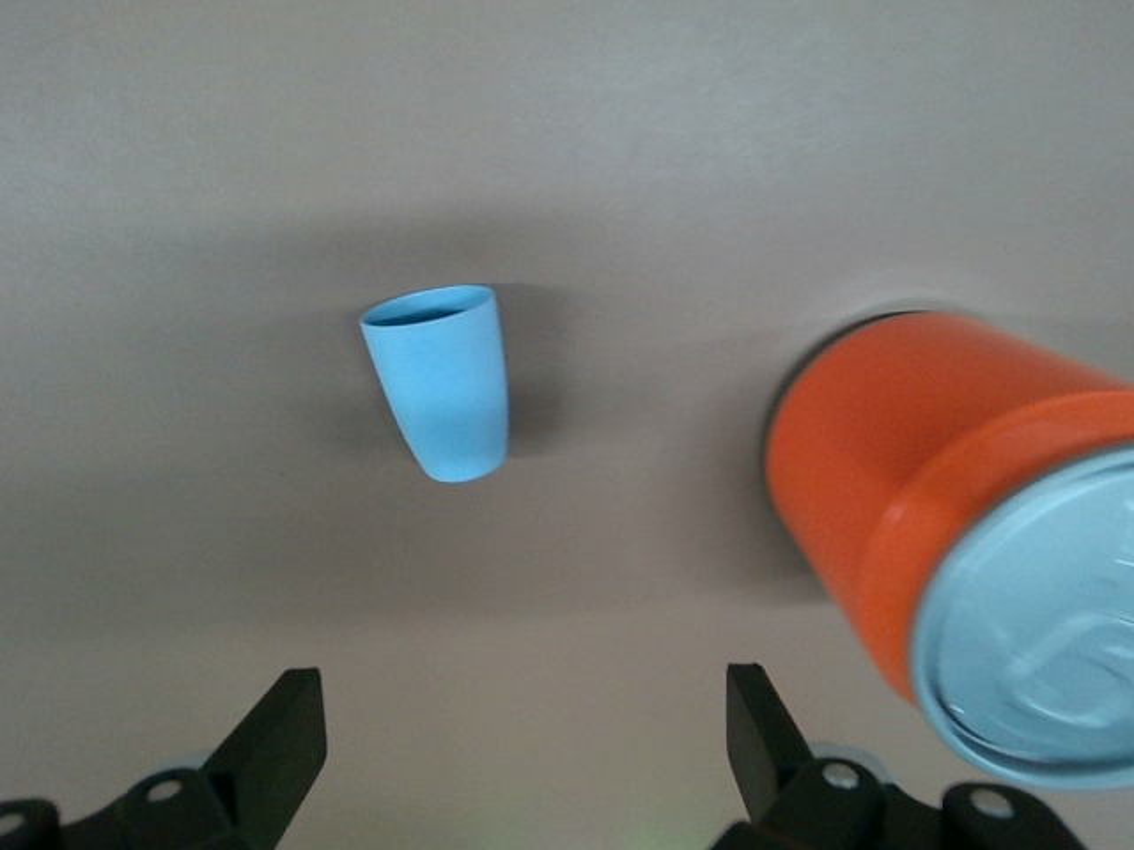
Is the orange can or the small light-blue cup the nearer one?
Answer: the orange can
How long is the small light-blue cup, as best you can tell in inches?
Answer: 4.7 inches
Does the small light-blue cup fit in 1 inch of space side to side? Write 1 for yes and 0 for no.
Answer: 0
